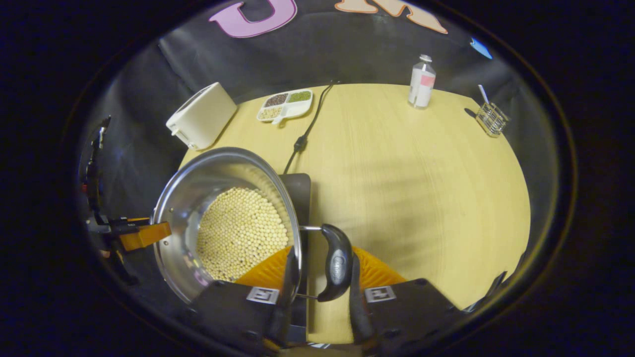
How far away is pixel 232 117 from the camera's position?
453 millimetres

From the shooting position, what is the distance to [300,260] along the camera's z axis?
117 mm

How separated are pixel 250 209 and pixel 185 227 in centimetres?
15.3

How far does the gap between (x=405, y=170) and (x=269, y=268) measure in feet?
0.888

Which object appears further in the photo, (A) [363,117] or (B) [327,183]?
(A) [363,117]

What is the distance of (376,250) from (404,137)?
0.861 ft

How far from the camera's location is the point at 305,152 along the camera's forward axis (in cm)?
31.6

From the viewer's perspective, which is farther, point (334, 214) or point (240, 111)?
point (240, 111)

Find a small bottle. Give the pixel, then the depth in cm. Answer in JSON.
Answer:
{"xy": [421, 82], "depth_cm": 24.8}

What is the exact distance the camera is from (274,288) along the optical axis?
0.246 ft

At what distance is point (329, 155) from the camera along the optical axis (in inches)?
11.93

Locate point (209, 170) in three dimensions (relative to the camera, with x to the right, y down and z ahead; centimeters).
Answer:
(-16.6, -2.1, 20.3)

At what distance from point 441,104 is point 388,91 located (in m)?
0.185

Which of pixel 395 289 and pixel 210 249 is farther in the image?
pixel 210 249

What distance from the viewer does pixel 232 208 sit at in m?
0.216

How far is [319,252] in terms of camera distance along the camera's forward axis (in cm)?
21.7

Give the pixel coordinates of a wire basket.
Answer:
(490, 119)

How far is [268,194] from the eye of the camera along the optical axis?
0.198m

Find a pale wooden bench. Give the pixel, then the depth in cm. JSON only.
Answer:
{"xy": [421, 173], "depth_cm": 25.0}

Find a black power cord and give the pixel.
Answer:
(302, 139)

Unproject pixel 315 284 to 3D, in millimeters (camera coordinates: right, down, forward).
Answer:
(-5, 171, 191)
